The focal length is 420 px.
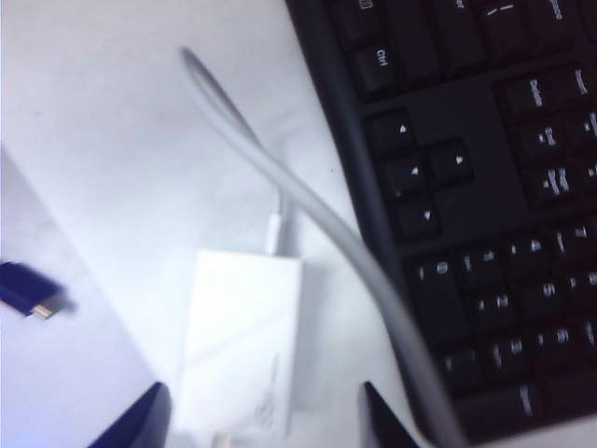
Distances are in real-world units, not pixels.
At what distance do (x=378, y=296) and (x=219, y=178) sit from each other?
0.091 metres

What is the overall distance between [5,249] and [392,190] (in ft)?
0.661

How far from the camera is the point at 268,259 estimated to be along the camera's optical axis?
0.168 meters

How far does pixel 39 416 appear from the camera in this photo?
0.724ft

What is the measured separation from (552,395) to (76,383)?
227 mm

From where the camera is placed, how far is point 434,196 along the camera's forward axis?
0.184 meters

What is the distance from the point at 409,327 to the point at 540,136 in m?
0.098

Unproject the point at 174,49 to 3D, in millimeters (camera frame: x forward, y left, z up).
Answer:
(200, 60, 82)

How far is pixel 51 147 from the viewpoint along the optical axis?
0.631 feet

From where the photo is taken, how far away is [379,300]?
0.638 ft

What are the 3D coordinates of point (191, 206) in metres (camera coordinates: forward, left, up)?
(0.194, 0.051, 0.007)

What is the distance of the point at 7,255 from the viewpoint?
22.4 cm

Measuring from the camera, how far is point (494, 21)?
0.183 metres

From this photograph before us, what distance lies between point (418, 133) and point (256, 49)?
0.086m

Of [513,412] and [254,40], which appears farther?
[254,40]

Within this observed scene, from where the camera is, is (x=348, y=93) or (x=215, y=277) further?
(x=348, y=93)

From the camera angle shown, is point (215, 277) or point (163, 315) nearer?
point (215, 277)

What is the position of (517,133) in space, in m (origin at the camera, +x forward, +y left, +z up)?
(0.182, -0.091, 0.038)

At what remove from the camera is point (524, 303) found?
0.180 meters

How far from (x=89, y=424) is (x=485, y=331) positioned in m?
0.201

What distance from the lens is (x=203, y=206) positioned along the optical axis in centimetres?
19.4
